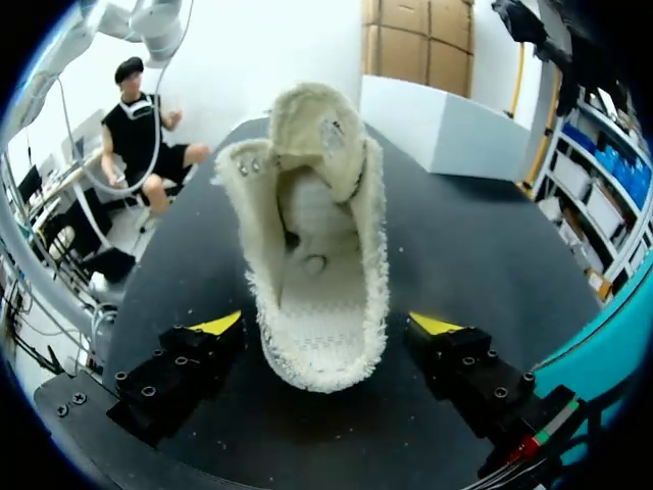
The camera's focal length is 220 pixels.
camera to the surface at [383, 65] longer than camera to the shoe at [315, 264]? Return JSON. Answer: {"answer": true}
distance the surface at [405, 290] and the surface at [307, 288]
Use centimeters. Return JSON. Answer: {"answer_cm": 7.9}
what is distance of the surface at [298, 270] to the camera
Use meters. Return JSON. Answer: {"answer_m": 0.167}
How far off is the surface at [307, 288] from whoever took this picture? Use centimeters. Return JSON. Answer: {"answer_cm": 15.5}
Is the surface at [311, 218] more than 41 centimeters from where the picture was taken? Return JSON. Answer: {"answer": false}
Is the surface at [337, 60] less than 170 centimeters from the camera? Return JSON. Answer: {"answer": true}
